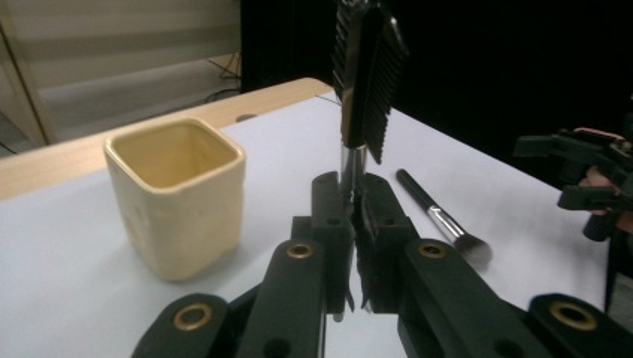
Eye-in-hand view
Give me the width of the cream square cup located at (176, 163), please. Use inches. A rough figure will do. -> 4 in
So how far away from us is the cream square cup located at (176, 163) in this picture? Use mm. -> 290 mm
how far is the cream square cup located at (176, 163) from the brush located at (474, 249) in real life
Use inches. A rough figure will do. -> 12 in
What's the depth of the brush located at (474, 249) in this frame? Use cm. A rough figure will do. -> 34 cm
